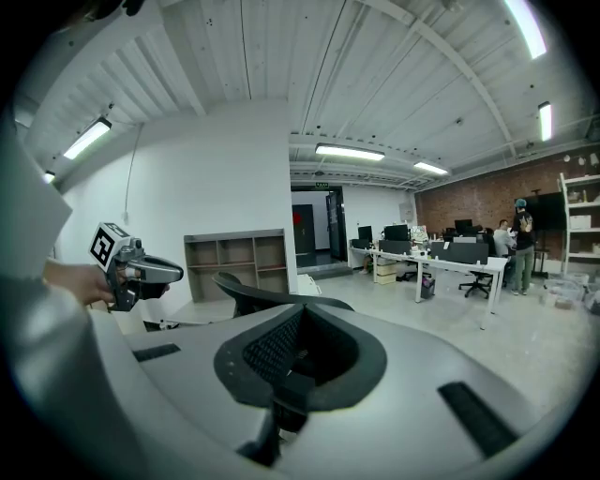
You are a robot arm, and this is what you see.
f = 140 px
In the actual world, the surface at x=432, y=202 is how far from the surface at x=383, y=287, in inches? about 139 in
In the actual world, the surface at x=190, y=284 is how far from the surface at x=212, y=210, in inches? about 28 in
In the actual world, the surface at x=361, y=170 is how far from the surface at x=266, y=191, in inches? about 119 in
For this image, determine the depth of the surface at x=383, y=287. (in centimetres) about 281 cm
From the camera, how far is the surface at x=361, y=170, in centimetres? about 331 cm
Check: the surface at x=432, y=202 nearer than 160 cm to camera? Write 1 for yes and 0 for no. 0
